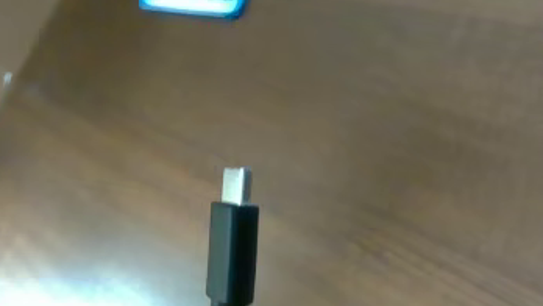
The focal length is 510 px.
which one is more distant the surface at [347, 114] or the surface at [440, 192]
the surface at [347, 114]

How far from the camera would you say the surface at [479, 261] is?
44.9 cm

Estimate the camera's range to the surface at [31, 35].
95.3 cm

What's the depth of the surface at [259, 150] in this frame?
60.3 cm

